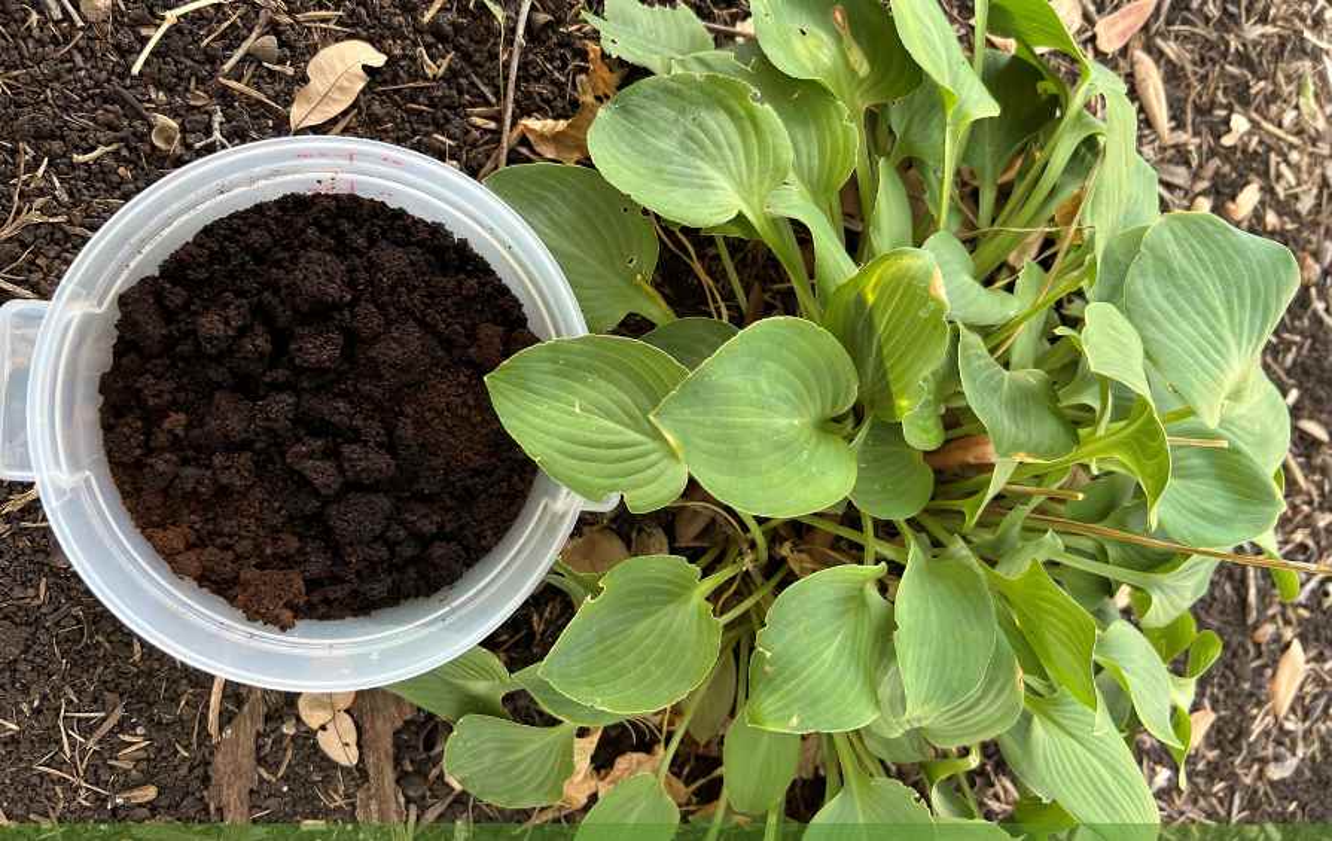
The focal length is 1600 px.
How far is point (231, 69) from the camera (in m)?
0.468
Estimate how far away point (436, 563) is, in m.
0.439
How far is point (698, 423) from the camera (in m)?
0.382
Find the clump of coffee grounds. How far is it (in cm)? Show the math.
Position in the image: (316, 410)
Opposite edges: (313, 618), (319, 195)
Size in the image = sqrt((319 - 313)^2 + (618 - 195)^2) = 423 px
Real size ≈ 11.4 cm
Depth = focal length * real size / size in the image = 1600 * 11.4 / 423 = 43.1 cm
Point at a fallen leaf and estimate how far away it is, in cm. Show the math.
Position in the image: (334, 82)
Opposite edges: (292, 130), (368, 45)
Size in the image = sqrt((368 - 292)^2 + (130 - 45)^2) = 114 px
Real size ≈ 3.3 cm
Depth = focal length * real size / size in the image = 1600 * 3.3 / 114 = 46.3 cm
